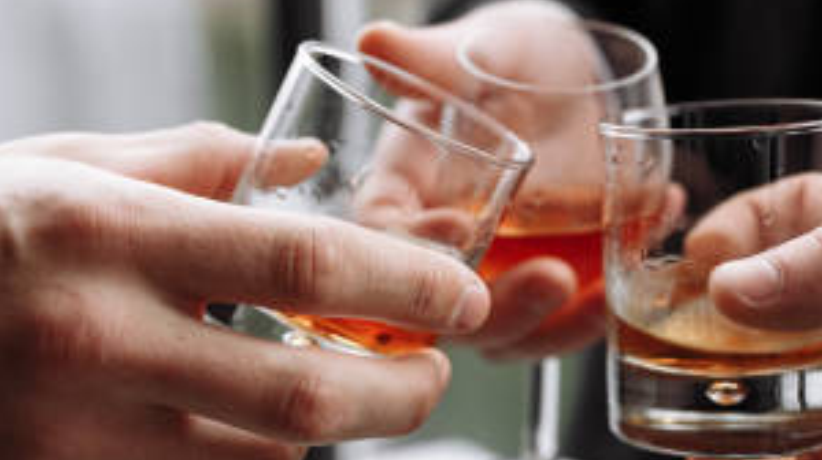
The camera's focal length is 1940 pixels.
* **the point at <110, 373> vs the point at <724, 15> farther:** The point at <724, 15>
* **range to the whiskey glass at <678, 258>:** 48.4cm
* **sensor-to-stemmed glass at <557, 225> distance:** 55.8cm
